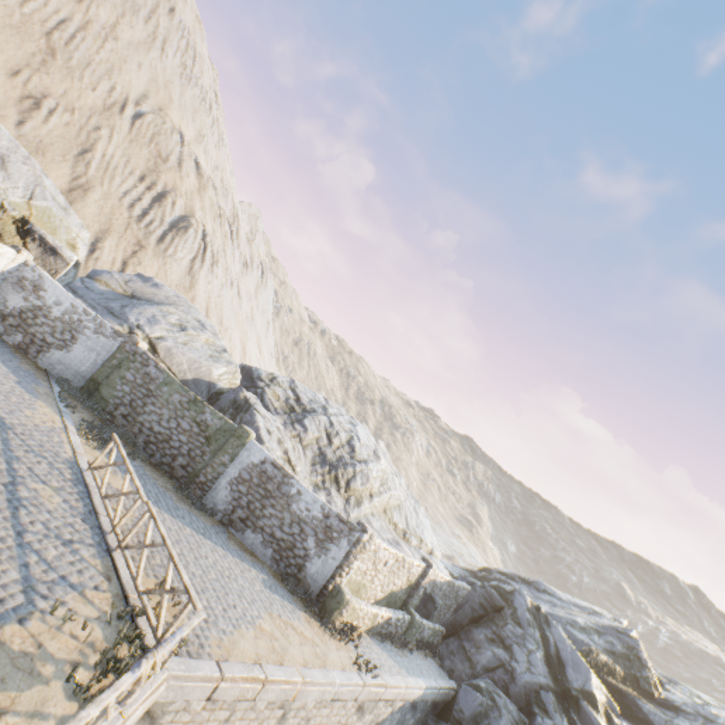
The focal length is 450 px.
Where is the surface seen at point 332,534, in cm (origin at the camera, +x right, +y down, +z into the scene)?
(-113, 630, 1722)

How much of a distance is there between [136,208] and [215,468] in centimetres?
3633

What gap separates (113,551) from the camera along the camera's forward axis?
35.7 ft

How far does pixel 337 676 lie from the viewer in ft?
43.2

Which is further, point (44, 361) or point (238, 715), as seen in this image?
point (44, 361)

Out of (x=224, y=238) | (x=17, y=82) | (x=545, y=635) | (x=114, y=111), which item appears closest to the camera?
(x=545, y=635)

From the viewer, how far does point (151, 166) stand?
49.2 metres

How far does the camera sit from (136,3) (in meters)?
56.4

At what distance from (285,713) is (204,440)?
31.1 feet

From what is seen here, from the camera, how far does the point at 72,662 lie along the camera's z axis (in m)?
7.60

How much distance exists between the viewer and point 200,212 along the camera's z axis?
5429 cm

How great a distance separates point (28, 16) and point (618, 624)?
67.9 m

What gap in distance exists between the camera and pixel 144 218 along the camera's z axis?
43.7 meters

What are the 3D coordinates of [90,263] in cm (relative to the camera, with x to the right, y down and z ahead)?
(-2196, -810, 3581)

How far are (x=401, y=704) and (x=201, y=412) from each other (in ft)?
41.4

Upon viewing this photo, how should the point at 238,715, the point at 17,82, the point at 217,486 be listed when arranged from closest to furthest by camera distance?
1. the point at 238,715
2. the point at 217,486
3. the point at 17,82

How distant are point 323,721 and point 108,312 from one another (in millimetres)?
17936

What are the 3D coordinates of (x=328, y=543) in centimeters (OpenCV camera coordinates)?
(-128, 658, 1717)

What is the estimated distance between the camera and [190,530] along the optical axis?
15.0m

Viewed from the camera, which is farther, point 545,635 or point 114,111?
point 114,111

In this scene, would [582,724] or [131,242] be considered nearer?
[582,724]

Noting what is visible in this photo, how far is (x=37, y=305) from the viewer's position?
18.7m

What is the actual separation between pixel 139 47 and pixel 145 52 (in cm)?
123
